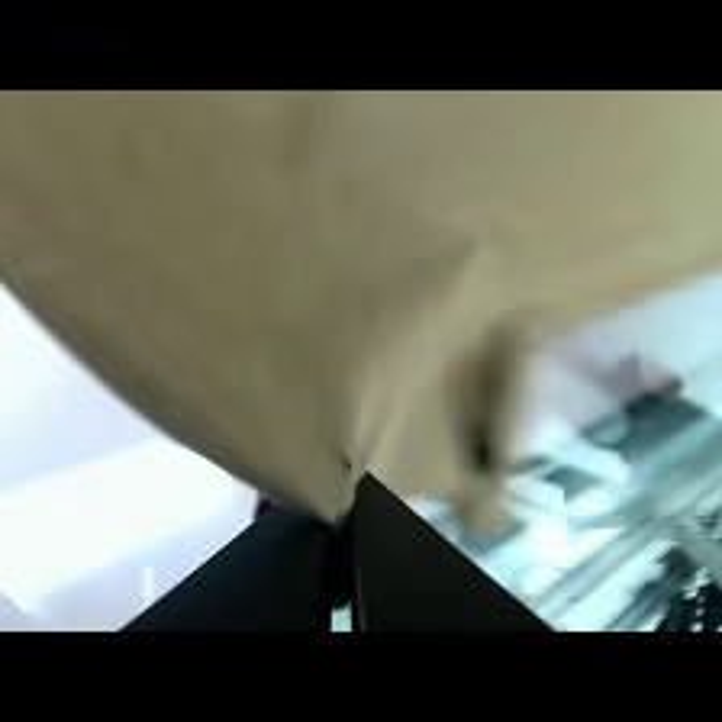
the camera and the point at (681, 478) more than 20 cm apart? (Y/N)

Y

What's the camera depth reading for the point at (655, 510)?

57.7 cm

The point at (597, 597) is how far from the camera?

57.7 cm

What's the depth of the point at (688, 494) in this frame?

60.5 cm

